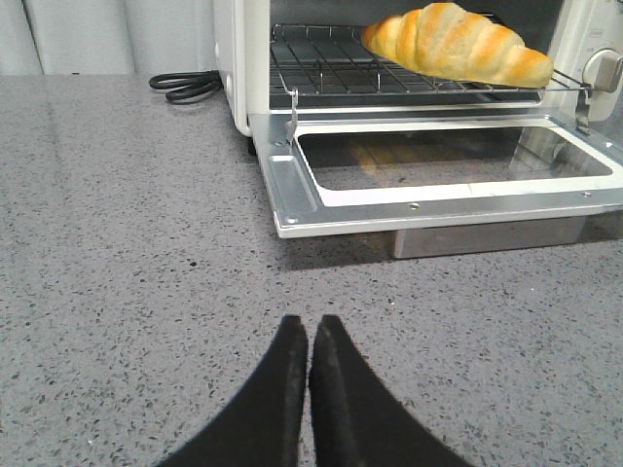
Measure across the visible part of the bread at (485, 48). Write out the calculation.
Actual size ≈ 14.7 cm
Edges: (372, 24), (551, 62)
Size in the image = sqrt((551 - 372)^2 + (62 - 24)^2) = 183 px
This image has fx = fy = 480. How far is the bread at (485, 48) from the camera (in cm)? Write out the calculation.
Depth = focal length * actual size / size in the image = 480 * 14.7 / 183 = 38.6 cm
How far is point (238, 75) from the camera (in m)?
0.374
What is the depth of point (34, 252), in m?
0.292
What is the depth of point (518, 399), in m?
0.218
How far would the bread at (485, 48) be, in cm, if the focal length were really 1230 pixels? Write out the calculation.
Depth = focal length * actual size / size in the image = 1230 * 14.7 / 183 = 98.8 cm
